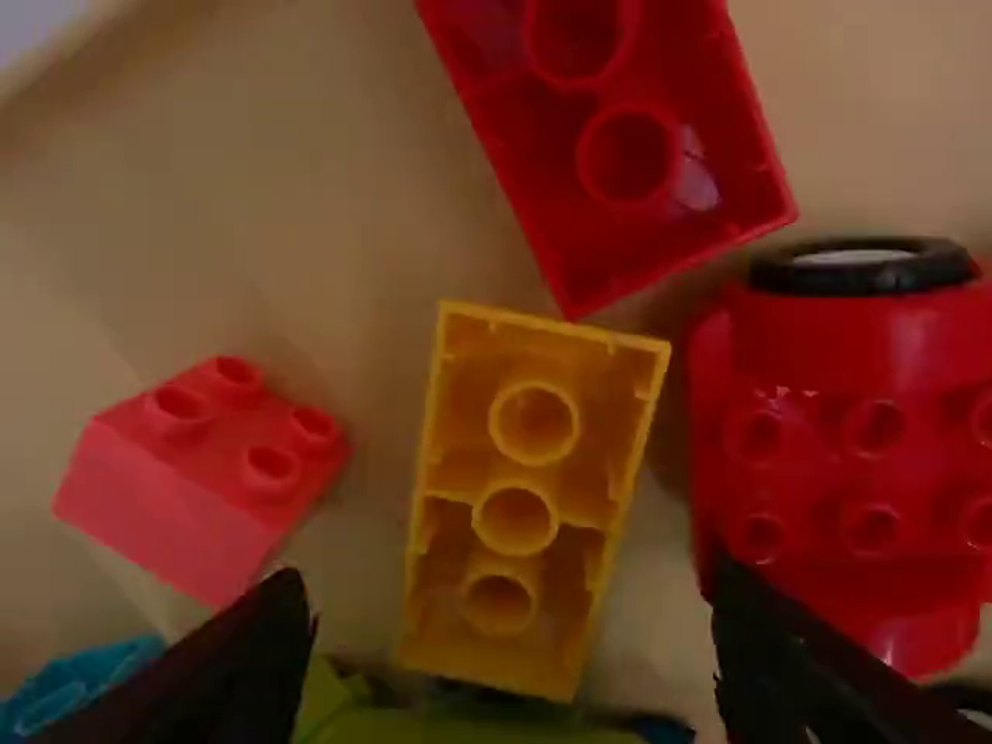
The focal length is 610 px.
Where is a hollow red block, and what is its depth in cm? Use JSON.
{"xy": [628, 148], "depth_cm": 7.5}
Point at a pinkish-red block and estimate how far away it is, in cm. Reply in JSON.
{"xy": [203, 473], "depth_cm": 8.8}
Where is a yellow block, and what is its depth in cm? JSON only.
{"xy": [535, 427], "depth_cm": 9.1}
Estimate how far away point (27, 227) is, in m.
0.110
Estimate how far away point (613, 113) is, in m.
0.073
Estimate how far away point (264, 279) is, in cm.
10.8
